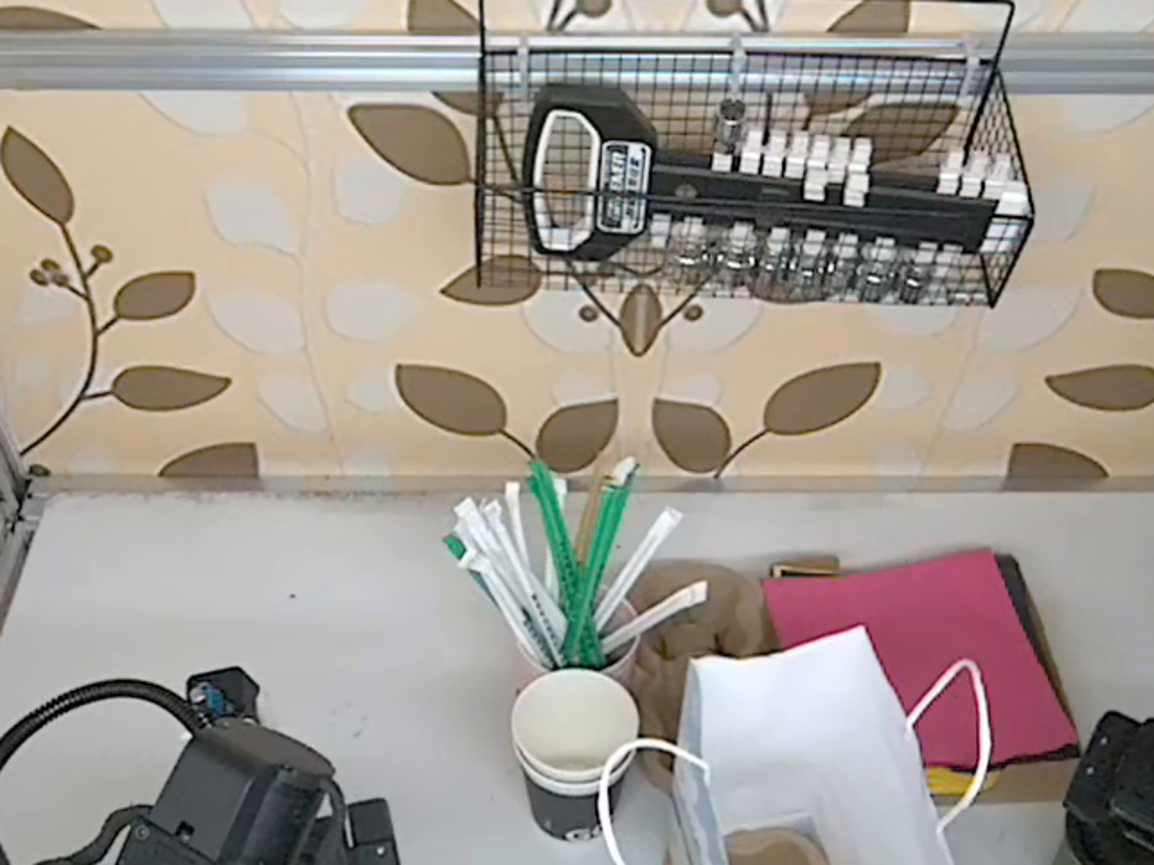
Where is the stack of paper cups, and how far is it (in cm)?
(568, 723), 91.7 cm
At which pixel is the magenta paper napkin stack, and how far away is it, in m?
(960, 641), 1.054 m
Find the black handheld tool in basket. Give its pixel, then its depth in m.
(595, 178), 0.853 m
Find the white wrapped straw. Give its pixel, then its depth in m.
(495, 543), 0.943 m
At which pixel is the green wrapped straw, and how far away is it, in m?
(583, 563), 0.973 m
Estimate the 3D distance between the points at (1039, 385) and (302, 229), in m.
0.650
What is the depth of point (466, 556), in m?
0.926
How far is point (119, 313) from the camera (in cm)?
112.0
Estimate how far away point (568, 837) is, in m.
0.978
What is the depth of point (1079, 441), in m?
1.226
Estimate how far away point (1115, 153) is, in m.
0.999
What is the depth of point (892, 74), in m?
0.918
